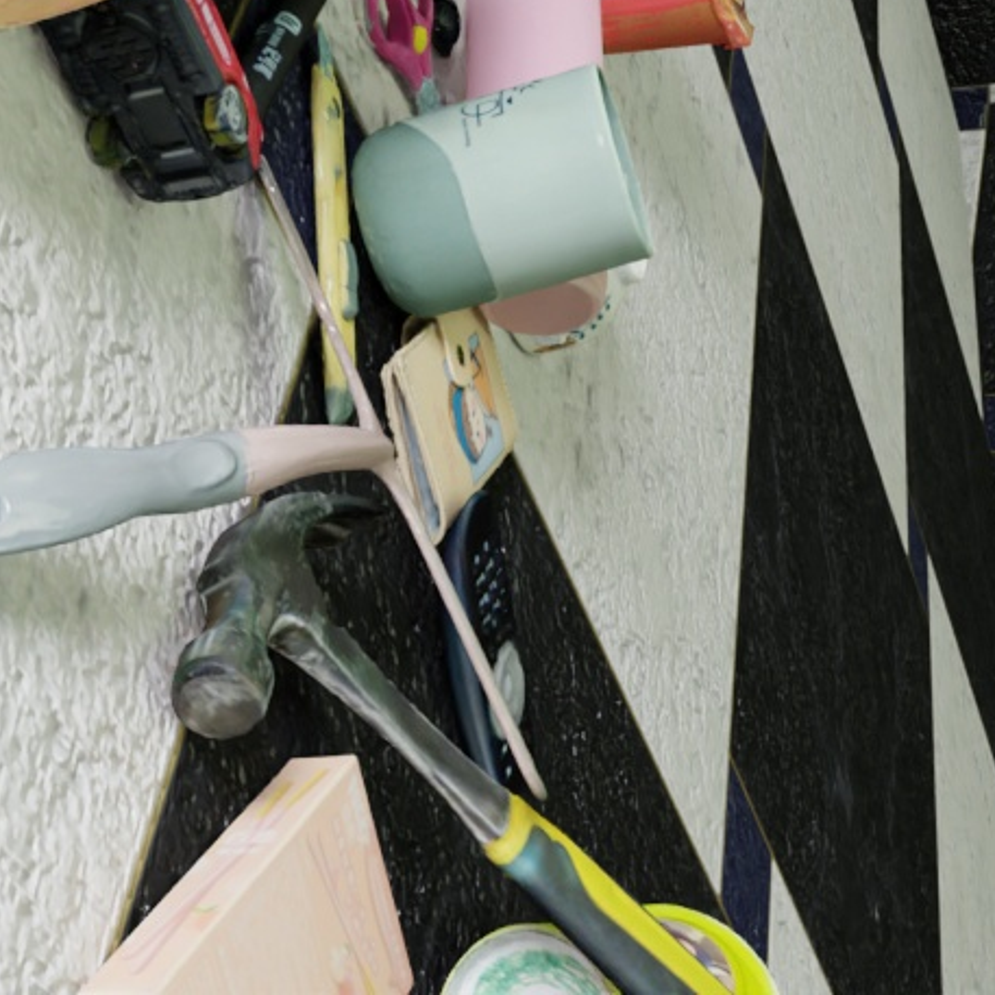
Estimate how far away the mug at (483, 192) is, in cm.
82.2
